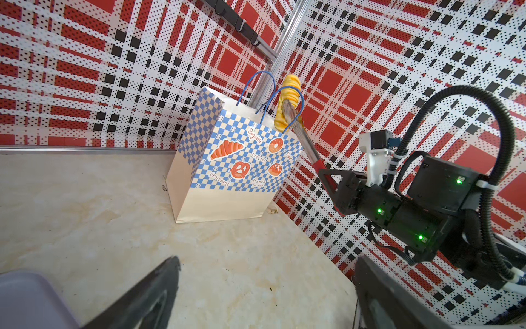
[request] From the camera's view, which side of the gripper is the croissant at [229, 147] on, right or left?
[reply] Left.
[request] If the gripper closed right now aiming at the croissant, on which side of the gripper, from the camera's view, would the croissant be left behind, left or right?
[reply] Left.
